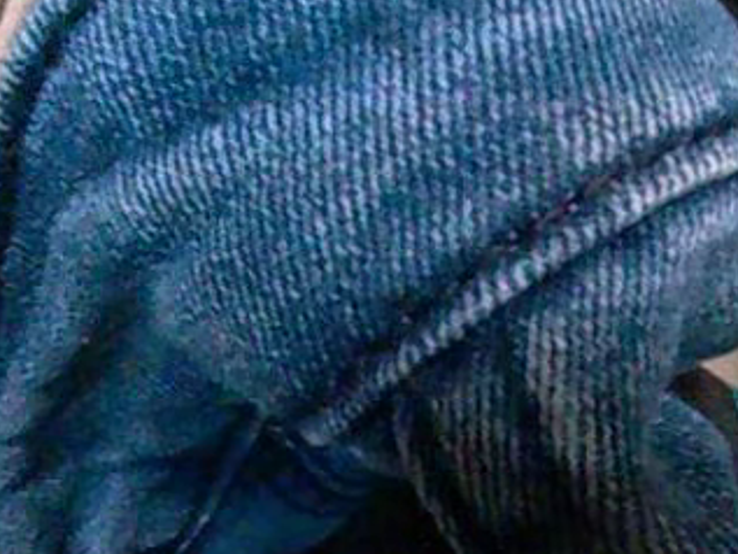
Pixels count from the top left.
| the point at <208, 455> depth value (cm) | 10.5 |
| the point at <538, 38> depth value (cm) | 6.2 |
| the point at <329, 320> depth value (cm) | 6.3 |
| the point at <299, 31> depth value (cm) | 6.7 |
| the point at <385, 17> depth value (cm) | 6.6 |
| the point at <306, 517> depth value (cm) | 11.8 |
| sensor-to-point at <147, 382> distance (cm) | 9.1 |
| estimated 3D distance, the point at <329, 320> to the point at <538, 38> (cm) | 2.3 |
